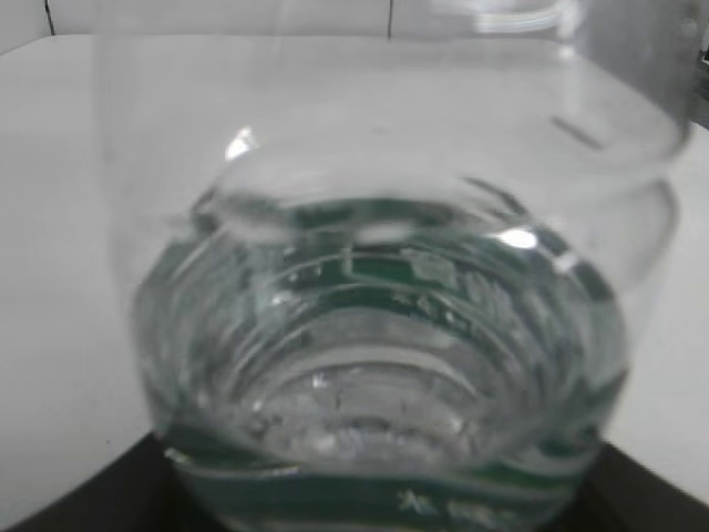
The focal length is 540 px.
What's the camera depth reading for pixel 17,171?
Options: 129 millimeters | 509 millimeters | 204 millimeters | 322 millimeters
322 millimeters
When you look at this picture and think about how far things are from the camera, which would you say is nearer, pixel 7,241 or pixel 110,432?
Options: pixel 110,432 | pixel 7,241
pixel 110,432
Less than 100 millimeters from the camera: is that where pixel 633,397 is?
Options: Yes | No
No
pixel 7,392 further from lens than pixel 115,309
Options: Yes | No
No
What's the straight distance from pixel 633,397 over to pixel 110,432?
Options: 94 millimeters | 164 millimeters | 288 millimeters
164 millimeters
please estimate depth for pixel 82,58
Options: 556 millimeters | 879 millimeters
556 millimeters
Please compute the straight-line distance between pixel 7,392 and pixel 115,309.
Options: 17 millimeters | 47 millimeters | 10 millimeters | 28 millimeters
47 millimeters
